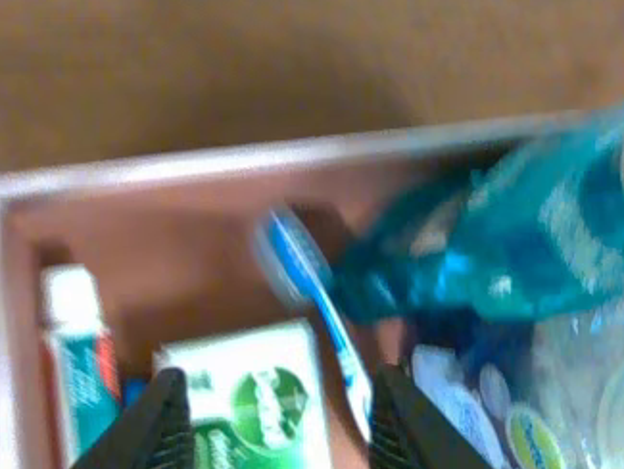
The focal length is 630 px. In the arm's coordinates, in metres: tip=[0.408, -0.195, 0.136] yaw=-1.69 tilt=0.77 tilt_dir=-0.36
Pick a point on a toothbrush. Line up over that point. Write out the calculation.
Toothbrush: pixel (294, 266)
Going straight down, the gripper lands at: (199, 378)
Error right in the image ≈ 0.035 m
Error up in the image ≈ 0.039 m
Image right, in the arm's axes = (cos(yaw), sin(yaw)) = (cos(-1.69), sin(-1.69)) = (-0.119, -0.993)
Image up, in the arm's axes = (-sin(yaw), cos(yaw)) = (0.993, -0.119)
Move = error right × image right + error up × image up = 0.035 × (-0.119, -0.993) + 0.039 × (0.993, -0.119) = (0.035, -0.039) m
Goal = tip + move = (0.408, -0.195) + (0.035, -0.039) = (0.443, -0.234) m
Distance to move = √(0.035² + (-0.039)²) = 0.052 m
Lined up to begin with (within 0.02 m)? 0.052 ≥ 0.02, so no
